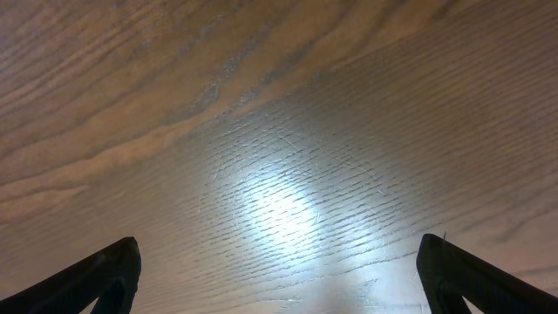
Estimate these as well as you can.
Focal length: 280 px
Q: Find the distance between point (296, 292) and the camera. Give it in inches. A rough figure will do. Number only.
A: 10
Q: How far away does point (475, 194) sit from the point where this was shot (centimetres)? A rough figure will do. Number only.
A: 21
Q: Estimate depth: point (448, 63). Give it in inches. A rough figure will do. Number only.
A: 7
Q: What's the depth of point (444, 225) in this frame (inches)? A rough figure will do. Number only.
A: 9
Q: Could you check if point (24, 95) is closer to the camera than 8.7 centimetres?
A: nope
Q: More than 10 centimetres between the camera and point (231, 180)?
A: yep
